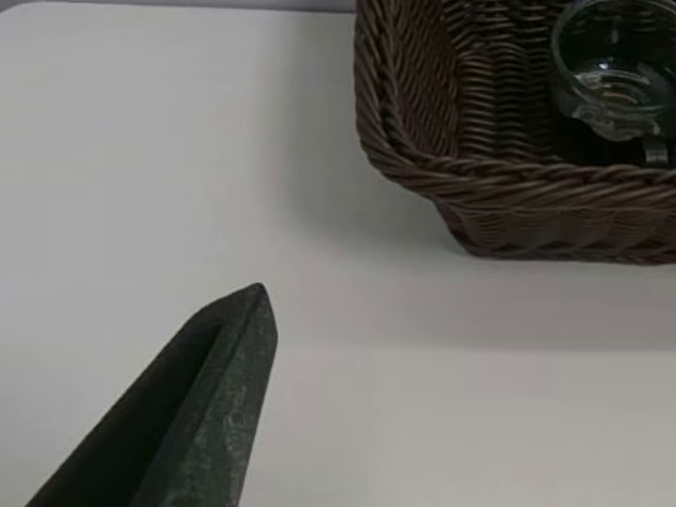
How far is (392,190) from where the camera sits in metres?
0.475

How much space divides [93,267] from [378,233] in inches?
5.11

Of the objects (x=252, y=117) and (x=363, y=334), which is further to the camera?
(x=252, y=117)

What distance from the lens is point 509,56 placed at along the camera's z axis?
1.644ft

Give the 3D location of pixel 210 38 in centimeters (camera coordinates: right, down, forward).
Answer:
(-6.4, -11.4, 54.9)

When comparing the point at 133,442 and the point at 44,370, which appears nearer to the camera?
the point at 133,442

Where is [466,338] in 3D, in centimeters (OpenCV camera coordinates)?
(5.9, 3.8, 42.1)

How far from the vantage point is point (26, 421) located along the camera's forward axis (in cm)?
42.5

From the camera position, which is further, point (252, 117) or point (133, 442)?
point (252, 117)

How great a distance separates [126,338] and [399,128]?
16.4 cm

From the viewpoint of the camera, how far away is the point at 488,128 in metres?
0.474

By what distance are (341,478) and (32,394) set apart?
0.453ft

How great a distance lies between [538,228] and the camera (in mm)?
397

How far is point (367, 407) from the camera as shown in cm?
40.8

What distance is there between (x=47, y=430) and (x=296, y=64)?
0.749 feet

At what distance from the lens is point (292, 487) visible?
39.1 cm

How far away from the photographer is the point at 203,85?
52.9 cm

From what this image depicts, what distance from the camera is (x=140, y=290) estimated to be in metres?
0.457

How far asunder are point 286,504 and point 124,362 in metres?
0.100

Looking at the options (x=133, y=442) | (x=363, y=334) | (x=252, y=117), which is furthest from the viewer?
(x=252, y=117)

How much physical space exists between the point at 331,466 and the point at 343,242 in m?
0.114

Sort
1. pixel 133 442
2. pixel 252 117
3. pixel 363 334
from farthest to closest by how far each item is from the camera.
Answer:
pixel 252 117, pixel 363 334, pixel 133 442

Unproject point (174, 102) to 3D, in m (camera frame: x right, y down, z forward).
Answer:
(-0.079, -0.076, 0.523)
